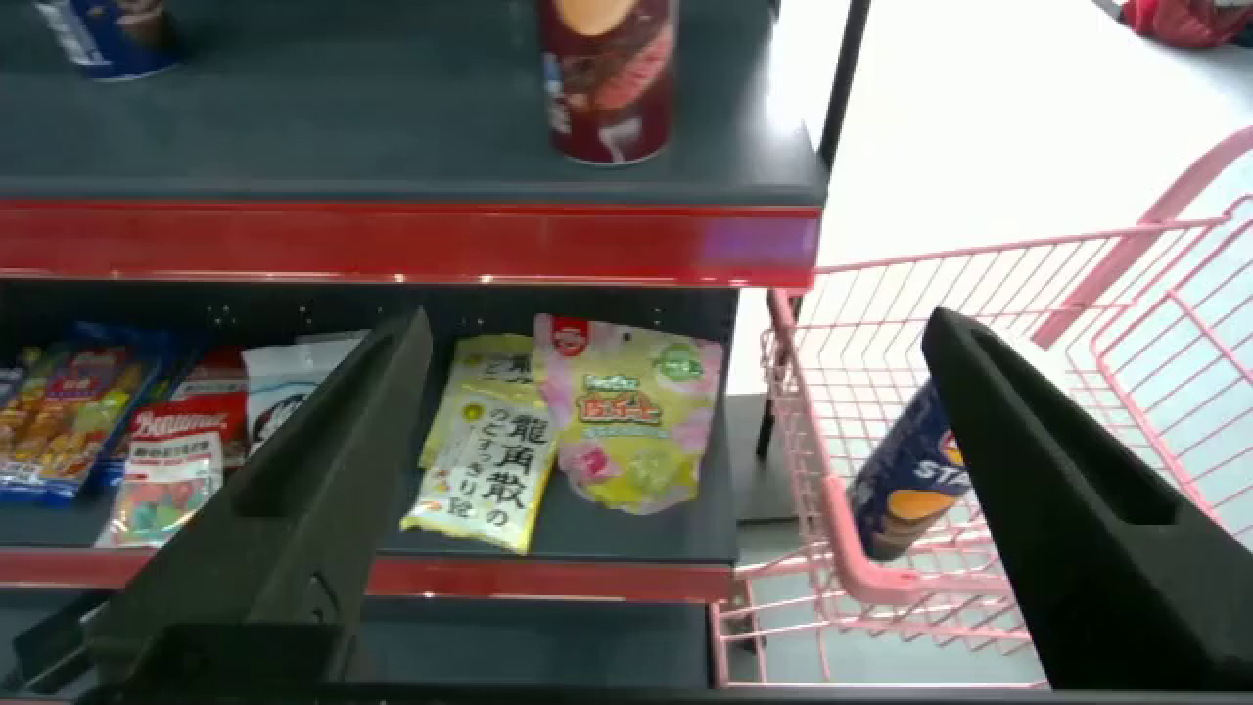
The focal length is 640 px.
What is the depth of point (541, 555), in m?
0.630
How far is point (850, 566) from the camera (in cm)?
40.3
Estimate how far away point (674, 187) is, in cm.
31.7
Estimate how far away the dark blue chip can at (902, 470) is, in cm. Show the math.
Actual span ≈ 6.6 cm
Edge pixels: (878, 446), (944, 512)
Span in pixels = sqrt((944 - 878)^2 + (512 - 446)^2) = 93 px
Distance from the camera = focal length * actual span / span in pixels = 640 * 6.6 / 93 = 45.4 cm
